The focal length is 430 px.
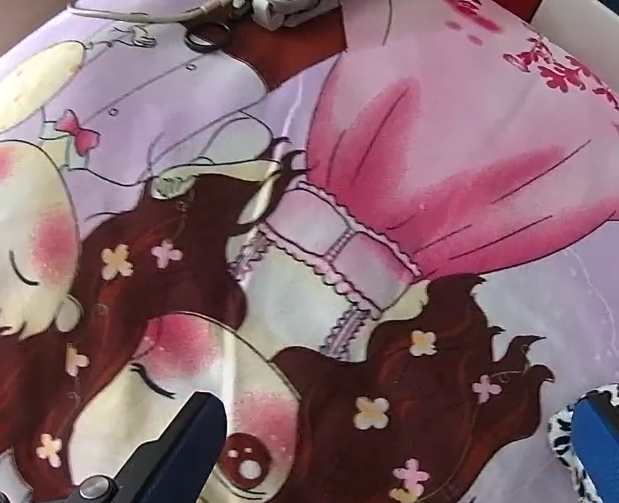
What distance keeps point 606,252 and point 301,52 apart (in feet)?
0.595

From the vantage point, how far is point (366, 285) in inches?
6.15

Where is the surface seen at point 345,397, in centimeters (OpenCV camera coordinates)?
(1.1, 5.0, 14.1)

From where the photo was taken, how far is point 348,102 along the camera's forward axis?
0.191 metres

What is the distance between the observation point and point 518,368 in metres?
0.146

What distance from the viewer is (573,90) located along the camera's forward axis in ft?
0.698

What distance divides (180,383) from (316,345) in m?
0.050

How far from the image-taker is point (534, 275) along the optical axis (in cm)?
16.1

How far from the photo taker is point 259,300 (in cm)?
15.2

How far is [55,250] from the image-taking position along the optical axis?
0.150 metres

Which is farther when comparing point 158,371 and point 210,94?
point 210,94

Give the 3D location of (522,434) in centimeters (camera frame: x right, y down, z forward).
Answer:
(7.7, 6.9, 13.5)

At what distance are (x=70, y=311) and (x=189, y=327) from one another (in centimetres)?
5.0

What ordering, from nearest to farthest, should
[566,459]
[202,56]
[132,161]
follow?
[566,459] → [132,161] → [202,56]

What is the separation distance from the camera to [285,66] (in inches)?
7.81

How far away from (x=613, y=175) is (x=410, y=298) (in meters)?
0.142

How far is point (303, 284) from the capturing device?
15.5 centimetres

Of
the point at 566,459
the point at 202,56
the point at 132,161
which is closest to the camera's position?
the point at 566,459

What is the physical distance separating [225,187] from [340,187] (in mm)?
46

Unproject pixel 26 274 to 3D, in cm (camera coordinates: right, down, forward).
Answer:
(-11.5, 0.7, 14.6)

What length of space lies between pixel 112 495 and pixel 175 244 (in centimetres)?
10.0

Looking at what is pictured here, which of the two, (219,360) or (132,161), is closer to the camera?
(219,360)
